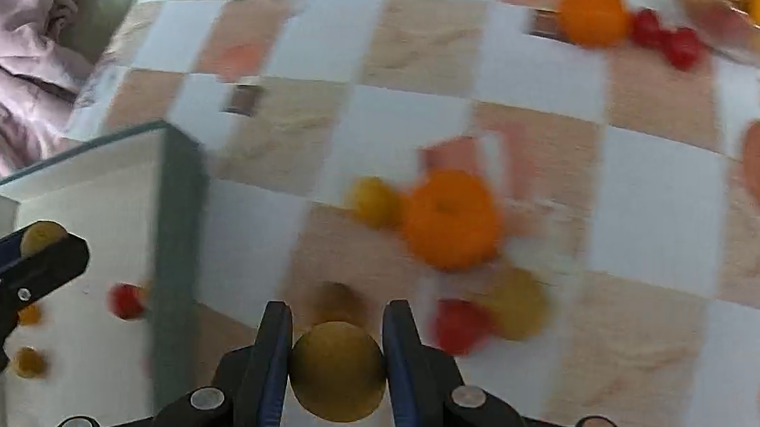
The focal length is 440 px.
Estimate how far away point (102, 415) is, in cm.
20.7
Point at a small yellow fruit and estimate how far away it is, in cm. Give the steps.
Pixel: (375, 203)
Endpoints: (367, 225), (382, 180)
Apparent span = √((382 − 367)² + (225 − 180)²) = 47 px
Actual span ≈ 2.0 cm
Distance from the camera = focal length × actual span ÷ apparent span = 440 × 2.0 ÷ 47 = 18.7 cm
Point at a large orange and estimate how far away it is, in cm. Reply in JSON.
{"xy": [592, 13], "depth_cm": 15.8}
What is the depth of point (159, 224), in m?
0.198
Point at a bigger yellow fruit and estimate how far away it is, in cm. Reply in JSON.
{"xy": [335, 360], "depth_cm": 10.2}
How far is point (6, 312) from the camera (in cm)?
12.1
